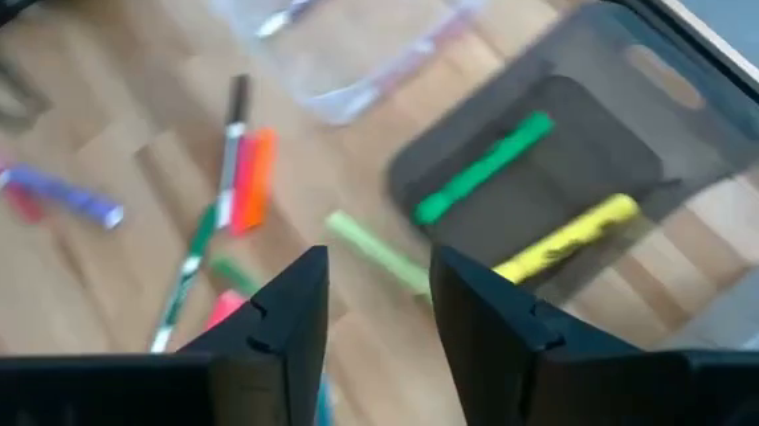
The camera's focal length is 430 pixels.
- Poking the yellow marker at (x=619, y=208) so it drifts away from the purple marker at (x=89, y=203): right or left side, as the camera sees it? Return JSON.
- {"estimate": "left"}
- After rotating the photo 90 degrees clockwise, is the purple marker at (x=89, y=203) lower or higher than the green marker at (x=534, y=128)? Return JSON.
- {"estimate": "higher"}
- Suppose a fan blew on the green marker at (x=534, y=128) from the side that faces away from the centre of the picture. Which way would it get pushed, left or right? Return JSON.
- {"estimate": "left"}
- If a rail moved the gripper sideways until it reached the yellow marker at (x=619, y=208), would it carry the gripper right or left in the camera image? Return JSON.
- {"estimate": "right"}
